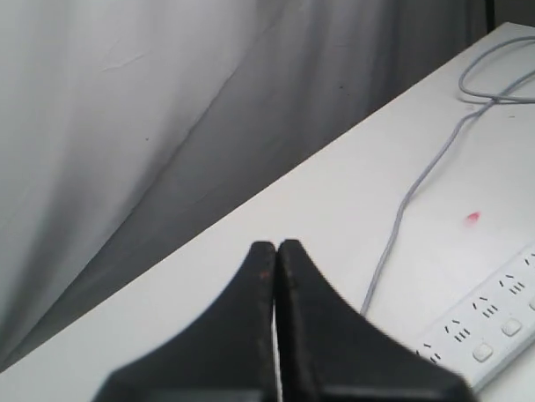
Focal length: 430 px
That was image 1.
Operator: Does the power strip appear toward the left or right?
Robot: Right
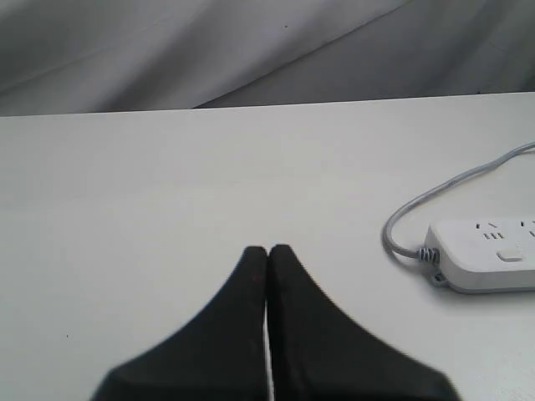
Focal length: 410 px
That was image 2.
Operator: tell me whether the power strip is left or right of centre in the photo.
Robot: Right
